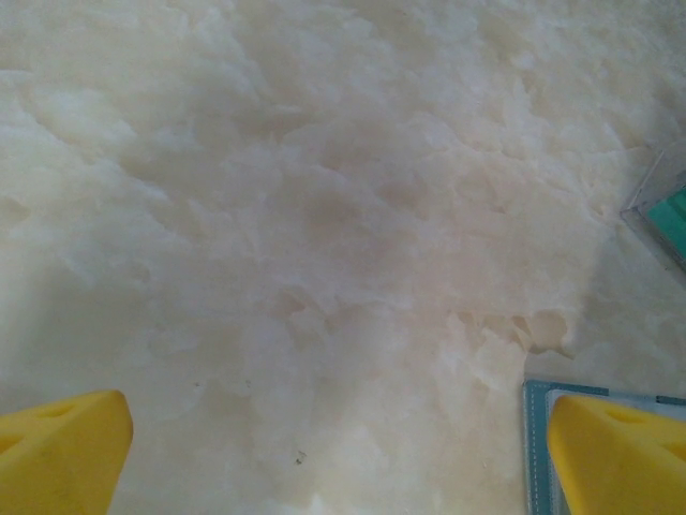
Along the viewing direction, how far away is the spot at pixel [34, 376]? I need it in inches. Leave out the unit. 6.2
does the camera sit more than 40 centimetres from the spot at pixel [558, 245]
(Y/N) N
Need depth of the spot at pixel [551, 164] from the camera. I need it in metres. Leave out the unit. 0.288
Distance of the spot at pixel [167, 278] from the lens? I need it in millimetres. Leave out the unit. 183
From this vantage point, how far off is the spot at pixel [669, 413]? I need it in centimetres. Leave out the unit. 25.4
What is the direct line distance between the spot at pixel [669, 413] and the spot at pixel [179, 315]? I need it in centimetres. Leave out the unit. 28.9
